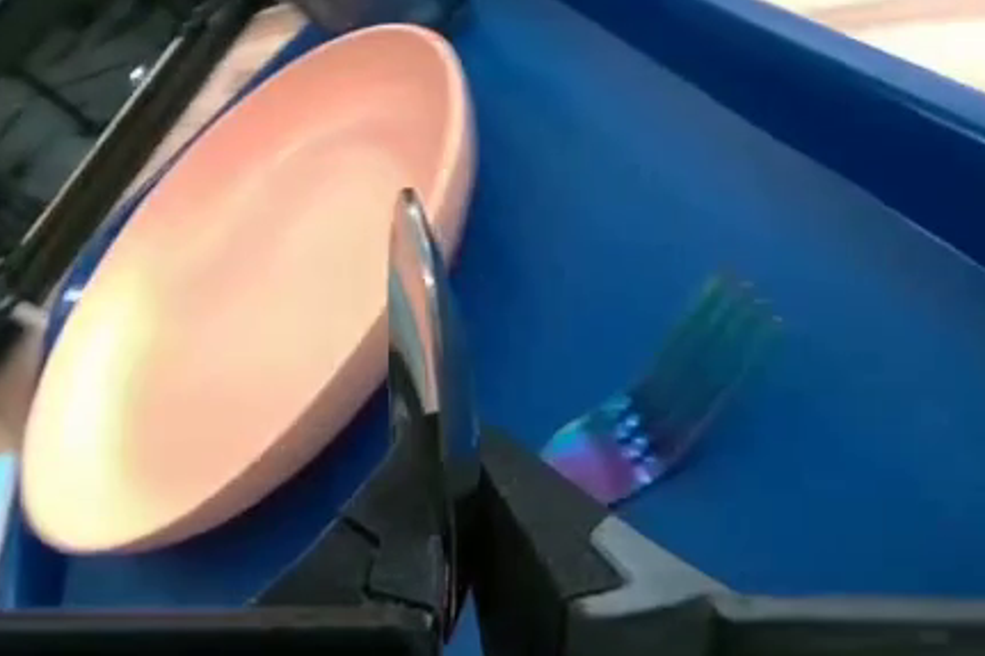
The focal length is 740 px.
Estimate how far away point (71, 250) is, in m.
0.57
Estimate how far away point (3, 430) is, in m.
0.47
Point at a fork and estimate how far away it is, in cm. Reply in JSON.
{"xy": [622, 446], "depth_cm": 18.0}
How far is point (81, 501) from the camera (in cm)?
28.7
